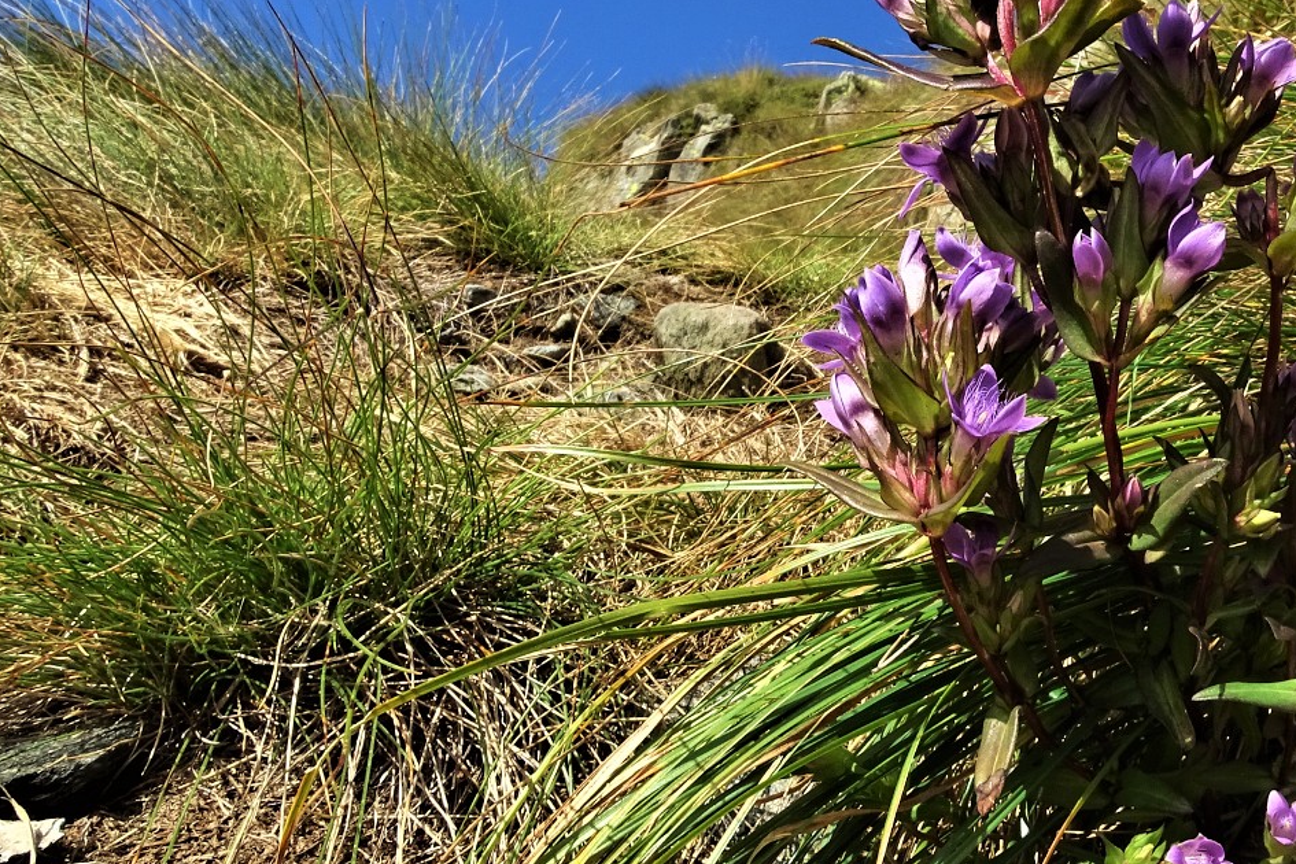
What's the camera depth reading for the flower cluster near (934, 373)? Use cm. Looks like 24.2 cm.
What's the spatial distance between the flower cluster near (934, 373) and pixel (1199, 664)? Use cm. My estimate is 7.8 cm.
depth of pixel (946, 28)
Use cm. It's 25.1 cm away.
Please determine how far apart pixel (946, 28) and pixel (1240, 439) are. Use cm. Close to 9.5 cm.
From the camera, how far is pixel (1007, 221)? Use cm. That's 25.3 cm.
